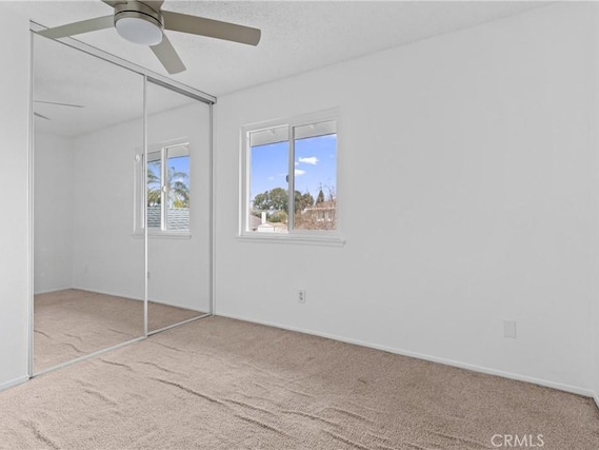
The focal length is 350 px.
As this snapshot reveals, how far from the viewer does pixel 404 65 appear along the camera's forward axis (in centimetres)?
285

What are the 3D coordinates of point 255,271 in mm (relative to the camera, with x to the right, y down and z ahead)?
(-471, 497, 3766)

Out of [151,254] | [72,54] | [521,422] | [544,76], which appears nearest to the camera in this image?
[521,422]

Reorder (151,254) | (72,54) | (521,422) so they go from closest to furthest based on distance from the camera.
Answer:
(521,422)
(72,54)
(151,254)

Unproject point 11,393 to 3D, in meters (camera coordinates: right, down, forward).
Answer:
(-1.85, 1.08, 2.29)

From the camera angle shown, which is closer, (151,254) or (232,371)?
(232,371)

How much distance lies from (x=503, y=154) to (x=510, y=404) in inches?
64.2

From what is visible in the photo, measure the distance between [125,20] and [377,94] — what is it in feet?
6.31

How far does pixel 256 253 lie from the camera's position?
3756 millimetres

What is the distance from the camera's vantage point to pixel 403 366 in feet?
8.67

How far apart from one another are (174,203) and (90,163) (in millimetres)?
841

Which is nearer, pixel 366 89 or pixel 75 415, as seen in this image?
pixel 75 415

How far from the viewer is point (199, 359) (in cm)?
281

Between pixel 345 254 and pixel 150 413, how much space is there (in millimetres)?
1899

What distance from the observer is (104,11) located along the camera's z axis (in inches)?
95.1

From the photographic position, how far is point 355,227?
3.11 metres

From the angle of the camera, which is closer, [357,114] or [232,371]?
[232,371]

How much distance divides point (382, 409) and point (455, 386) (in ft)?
2.01

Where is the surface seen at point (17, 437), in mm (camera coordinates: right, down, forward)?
(-1434, 1082, 1818)

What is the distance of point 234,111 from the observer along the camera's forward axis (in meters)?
3.92

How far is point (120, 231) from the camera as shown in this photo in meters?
3.20

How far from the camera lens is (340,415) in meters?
2.00

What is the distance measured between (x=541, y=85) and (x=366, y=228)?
159cm
